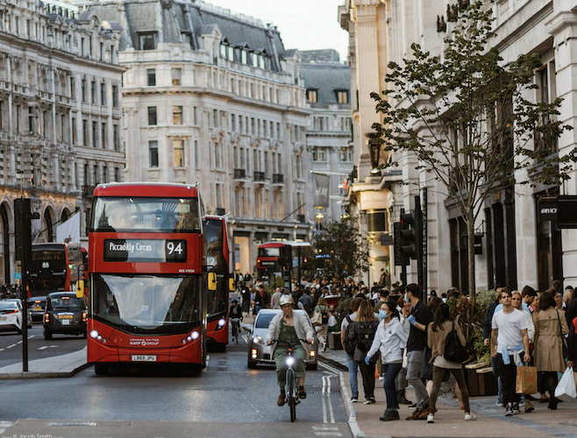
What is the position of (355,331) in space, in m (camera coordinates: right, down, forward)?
(1.01, 1.70, 19.50)

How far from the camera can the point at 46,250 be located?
6669 cm

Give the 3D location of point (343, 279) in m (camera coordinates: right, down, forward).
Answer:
(2.46, 2.74, 58.28)

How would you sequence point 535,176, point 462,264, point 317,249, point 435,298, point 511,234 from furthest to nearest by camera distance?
point 317,249 → point 462,264 → point 511,234 → point 535,176 → point 435,298

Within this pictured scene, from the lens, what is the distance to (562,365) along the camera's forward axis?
1739cm

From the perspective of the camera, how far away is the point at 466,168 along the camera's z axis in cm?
2345

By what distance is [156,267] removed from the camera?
25.7 metres

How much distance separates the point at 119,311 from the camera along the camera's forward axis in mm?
25891

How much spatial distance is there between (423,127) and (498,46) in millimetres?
8361

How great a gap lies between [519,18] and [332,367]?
9.03 metres

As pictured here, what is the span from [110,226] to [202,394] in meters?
5.07

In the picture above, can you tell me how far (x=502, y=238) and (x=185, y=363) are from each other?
31.1ft

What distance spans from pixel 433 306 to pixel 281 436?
3357 millimetres

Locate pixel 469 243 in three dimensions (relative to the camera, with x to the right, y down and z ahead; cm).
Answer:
(327, 45, 2344)

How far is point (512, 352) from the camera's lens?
17.0 meters

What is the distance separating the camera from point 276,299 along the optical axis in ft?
136

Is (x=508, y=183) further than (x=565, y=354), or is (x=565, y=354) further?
(x=508, y=183)

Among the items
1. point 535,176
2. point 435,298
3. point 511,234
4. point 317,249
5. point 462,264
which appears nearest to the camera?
point 435,298

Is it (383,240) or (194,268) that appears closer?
(194,268)

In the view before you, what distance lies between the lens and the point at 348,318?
20578mm

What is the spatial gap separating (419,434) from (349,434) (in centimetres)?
121

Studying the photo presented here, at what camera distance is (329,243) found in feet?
193

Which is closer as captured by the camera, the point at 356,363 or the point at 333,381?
the point at 356,363
